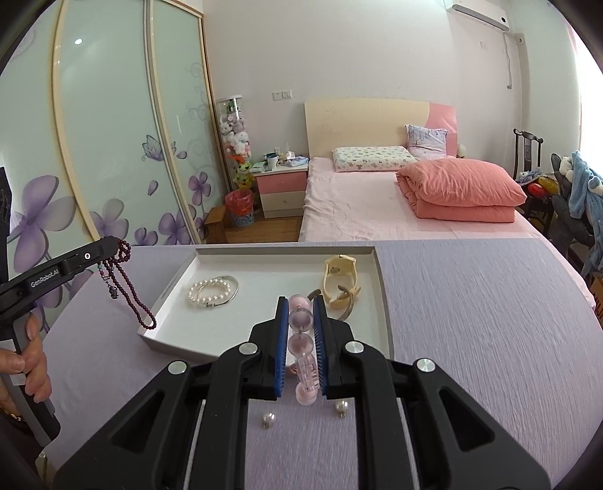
- nearest pick (the surface at 294,216, the surface at 473,231): the surface at 473,231
- lens-to-surface at 494,177 distance: 0.87 metres
- larger camera distance the surface at 254,146 or the surface at 156,206: the surface at 254,146
- measured depth of the surface at 282,155: 2.03 metres
- depth reading for the surface at 151,87: 1.04 metres
- Euclidean the surface at 254,146–the surface at 294,216: 0.82 metres
- line length the surface at 494,177 to the surface at 282,155: 1.72 metres
